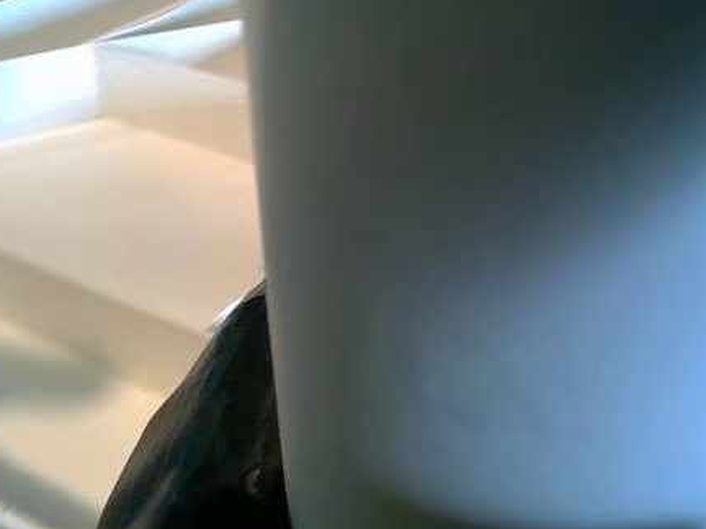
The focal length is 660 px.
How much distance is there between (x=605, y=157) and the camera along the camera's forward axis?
0.132 ft

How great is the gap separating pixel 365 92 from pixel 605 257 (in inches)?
0.78

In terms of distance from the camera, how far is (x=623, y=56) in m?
0.04

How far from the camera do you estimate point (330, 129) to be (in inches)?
1.75

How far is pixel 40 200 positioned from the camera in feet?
0.77

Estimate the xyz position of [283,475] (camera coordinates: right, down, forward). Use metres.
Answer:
(-0.006, 0.019, 0.062)

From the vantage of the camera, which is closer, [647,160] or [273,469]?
[647,160]

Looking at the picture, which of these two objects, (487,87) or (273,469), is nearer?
(487,87)

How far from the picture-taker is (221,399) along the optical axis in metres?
0.06

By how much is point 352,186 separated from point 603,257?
0.72 inches

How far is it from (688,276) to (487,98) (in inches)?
0.76

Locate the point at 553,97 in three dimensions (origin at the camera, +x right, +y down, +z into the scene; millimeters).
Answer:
(12, -10, 39)

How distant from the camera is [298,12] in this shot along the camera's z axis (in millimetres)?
42

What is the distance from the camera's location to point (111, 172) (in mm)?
249

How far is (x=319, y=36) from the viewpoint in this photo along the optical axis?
0.04 metres

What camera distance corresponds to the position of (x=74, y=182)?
244 mm

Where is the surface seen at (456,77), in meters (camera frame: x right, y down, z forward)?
(0.007, -0.012, 0.040)
